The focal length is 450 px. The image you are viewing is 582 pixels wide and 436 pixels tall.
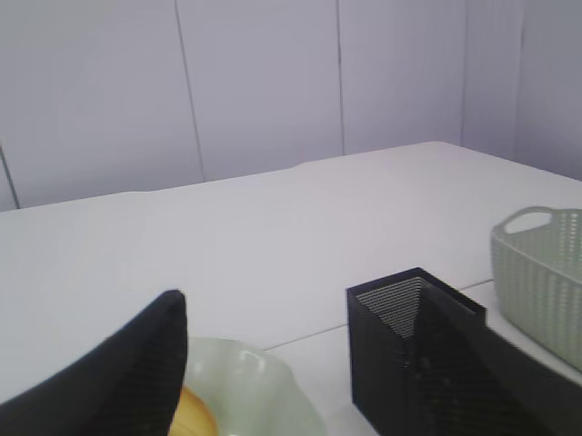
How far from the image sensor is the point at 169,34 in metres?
0.93

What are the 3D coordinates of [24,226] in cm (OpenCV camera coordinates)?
(-47.8, 4.2, 80.7)

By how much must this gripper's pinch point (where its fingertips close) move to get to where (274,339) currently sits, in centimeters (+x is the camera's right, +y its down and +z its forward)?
(-2.0, 11.0, 34.5)

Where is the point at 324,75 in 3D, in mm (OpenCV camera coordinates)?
(78, -304, 1071)

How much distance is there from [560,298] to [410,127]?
0.87m

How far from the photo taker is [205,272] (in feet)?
1.99

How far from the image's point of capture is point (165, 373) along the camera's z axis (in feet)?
0.34

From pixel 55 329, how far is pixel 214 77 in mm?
645

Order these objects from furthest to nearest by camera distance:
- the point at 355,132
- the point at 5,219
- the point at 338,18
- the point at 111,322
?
the point at 355,132 → the point at 338,18 → the point at 5,219 → the point at 111,322

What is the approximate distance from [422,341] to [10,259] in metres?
0.73

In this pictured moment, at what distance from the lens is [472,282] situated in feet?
1.79

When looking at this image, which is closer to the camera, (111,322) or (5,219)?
(111,322)

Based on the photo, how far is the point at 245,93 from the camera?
102.3 centimetres

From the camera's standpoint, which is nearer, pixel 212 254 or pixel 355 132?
pixel 212 254

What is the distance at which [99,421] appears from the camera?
0.07m

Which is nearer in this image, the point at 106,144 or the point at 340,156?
the point at 106,144

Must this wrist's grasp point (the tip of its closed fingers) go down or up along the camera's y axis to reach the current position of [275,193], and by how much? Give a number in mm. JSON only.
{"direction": "up", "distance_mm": 50}

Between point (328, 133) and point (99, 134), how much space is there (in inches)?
20.86

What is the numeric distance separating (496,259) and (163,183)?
0.77m

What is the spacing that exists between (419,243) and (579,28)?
0.59m

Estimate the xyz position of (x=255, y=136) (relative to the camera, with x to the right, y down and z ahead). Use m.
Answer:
(-0.087, -0.158, 1.066)

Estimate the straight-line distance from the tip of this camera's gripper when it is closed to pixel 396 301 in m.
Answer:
0.26

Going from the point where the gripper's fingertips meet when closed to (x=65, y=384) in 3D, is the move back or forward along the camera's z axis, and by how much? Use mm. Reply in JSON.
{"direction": "back", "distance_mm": 45}

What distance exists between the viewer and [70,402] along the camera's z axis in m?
0.07

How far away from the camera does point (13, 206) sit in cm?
94.7

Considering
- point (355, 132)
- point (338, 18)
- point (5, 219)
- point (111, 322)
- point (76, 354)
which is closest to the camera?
point (76, 354)

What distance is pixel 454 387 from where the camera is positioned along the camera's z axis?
0.305ft
